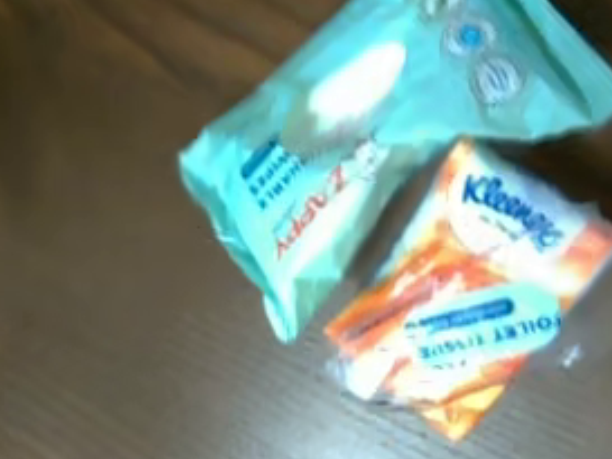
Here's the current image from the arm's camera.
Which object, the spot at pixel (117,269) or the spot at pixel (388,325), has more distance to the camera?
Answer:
the spot at pixel (117,269)
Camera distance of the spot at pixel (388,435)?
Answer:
9.5 inches
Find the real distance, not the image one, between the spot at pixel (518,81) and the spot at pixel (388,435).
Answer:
4.8 inches
